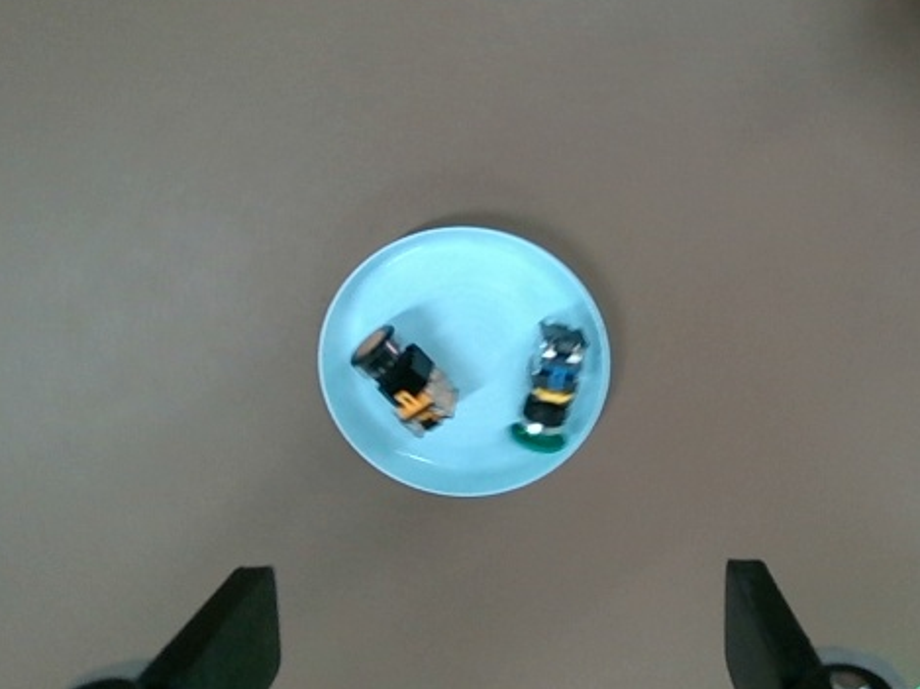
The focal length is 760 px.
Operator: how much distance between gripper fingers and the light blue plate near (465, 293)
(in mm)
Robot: Around 331 mm to the light blue plate near (465, 293).
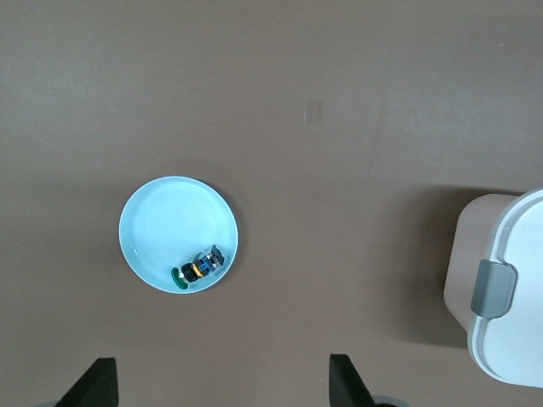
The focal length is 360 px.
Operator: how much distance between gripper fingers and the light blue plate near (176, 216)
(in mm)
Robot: Around 415 mm to the light blue plate near (176, 216).
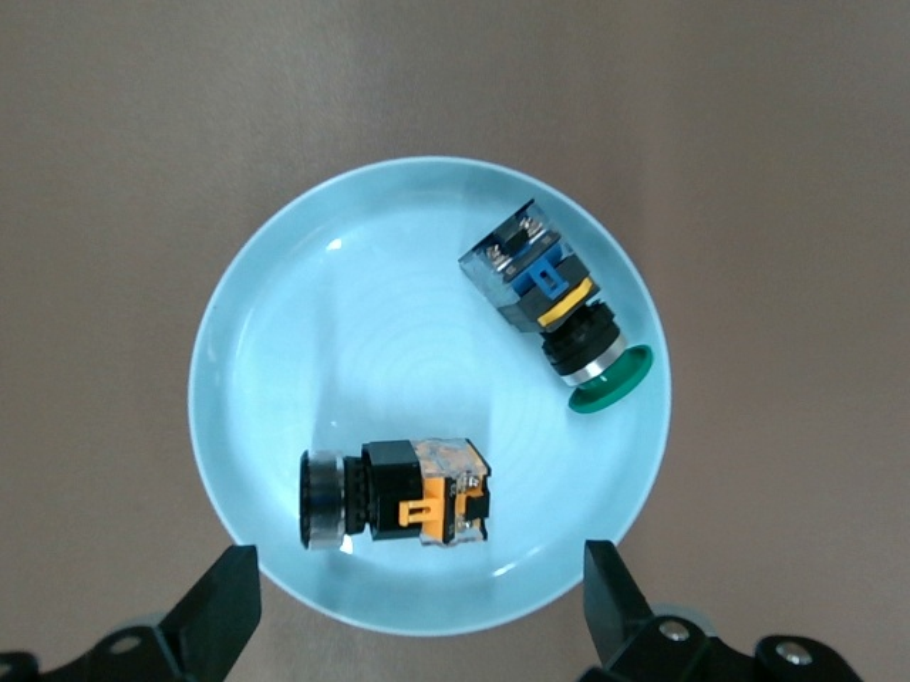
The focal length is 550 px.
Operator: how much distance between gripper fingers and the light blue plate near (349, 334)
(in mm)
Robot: Around 94 mm to the light blue plate near (349, 334).
